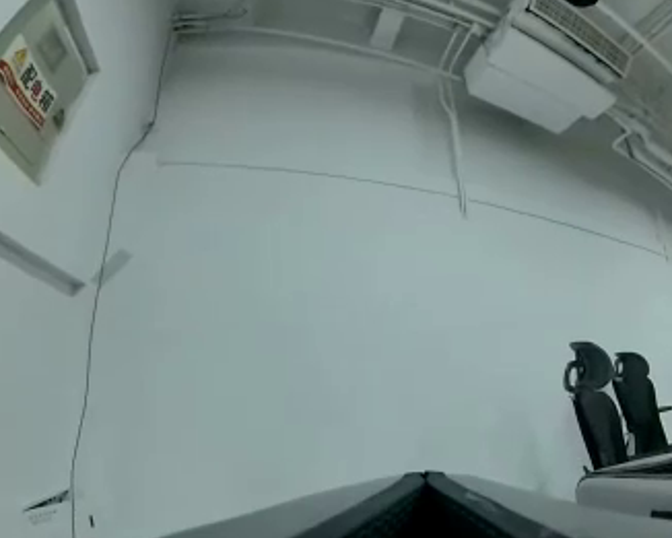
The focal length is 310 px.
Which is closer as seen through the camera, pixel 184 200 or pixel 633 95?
pixel 184 200

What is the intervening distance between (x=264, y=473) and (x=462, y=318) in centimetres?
110.3

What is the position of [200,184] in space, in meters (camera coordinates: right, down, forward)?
(-0.605, -0.382, 1.409)

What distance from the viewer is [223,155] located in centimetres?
146.7

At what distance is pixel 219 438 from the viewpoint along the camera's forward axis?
3.535ft

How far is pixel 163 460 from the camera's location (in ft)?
3.337

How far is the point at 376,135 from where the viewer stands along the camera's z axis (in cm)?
164.9

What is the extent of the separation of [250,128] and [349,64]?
762mm

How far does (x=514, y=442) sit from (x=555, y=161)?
6.494 feet

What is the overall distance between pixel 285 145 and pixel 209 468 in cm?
143.7

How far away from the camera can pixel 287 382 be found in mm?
1185

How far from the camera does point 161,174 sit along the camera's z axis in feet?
4.584

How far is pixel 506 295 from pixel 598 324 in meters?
0.814

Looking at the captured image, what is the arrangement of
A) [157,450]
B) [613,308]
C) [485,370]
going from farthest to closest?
[613,308]
[485,370]
[157,450]

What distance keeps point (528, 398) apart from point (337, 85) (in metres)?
2.017

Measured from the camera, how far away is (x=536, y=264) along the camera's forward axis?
156.9 centimetres

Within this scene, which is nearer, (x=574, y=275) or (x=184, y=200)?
(x=184, y=200)

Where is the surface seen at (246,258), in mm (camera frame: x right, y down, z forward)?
(-371, -47, 1327)

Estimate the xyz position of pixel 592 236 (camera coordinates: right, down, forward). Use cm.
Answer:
(178.8, -31.5, 175.7)

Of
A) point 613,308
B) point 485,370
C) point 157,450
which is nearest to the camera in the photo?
point 157,450

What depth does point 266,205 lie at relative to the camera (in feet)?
4.662

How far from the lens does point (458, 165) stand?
167.7cm

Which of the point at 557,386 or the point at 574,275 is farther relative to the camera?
the point at 574,275
